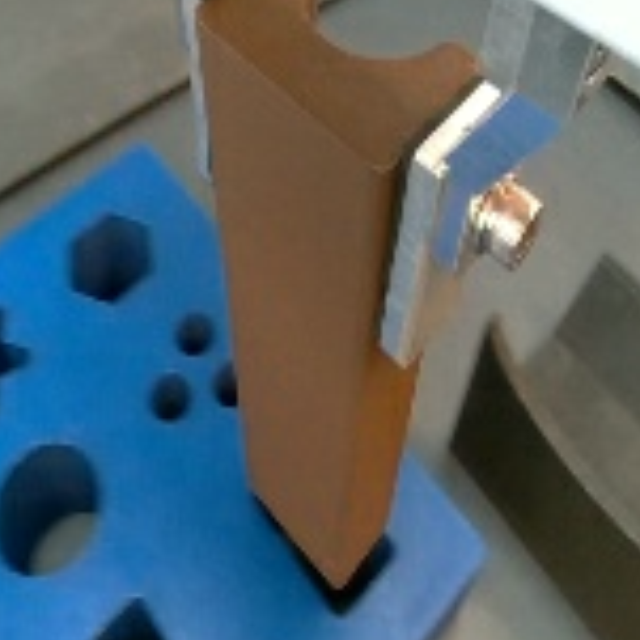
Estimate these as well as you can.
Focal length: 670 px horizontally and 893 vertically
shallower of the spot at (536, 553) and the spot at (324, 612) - The spot at (324, 612)
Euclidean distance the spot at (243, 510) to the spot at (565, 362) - 18.4 cm
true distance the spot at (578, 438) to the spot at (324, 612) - 15.5 cm
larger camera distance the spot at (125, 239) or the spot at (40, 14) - The spot at (40, 14)
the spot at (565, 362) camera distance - 34.5 cm
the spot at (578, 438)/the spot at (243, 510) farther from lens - The spot at (578, 438)
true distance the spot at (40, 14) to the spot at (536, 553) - 35.2 cm
